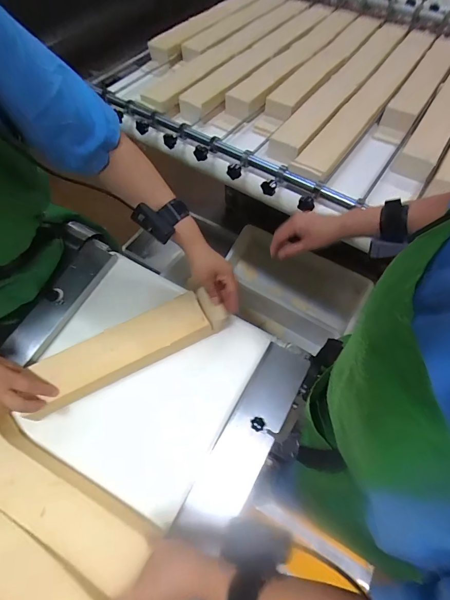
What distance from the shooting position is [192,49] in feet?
4.025

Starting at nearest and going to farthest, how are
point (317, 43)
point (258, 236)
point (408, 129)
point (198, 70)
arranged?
point (408, 129)
point (198, 70)
point (317, 43)
point (258, 236)

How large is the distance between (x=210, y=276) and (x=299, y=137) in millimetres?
493

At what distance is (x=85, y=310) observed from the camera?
25.32 inches

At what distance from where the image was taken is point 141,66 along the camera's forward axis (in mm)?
1169

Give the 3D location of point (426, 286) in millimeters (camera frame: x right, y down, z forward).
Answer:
(154, -10, 245)

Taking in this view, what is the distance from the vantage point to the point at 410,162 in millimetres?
784

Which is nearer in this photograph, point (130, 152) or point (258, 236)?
point (130, 152)

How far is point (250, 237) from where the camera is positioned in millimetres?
1771

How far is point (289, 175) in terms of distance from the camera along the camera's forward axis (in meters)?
0.753

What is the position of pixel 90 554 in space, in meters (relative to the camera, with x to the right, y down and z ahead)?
(-0.188, 0.356, 0.451)

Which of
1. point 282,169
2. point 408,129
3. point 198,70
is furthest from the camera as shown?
point 198,70

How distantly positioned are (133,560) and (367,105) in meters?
1.137

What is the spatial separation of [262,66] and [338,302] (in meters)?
1.025

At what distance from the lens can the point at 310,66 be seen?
3.458 ft

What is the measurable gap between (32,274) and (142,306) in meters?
0.217

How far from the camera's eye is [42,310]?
0.661 metres

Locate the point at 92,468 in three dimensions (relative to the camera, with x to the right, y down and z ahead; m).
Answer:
(-0.234, 0.298, 0.569)

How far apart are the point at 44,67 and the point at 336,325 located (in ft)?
4.669

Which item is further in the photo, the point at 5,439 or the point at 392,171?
the point at 392,171

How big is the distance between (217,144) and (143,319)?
1.731 feet

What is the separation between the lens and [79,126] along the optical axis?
47.5 cm

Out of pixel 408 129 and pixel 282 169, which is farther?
pixel 408 129
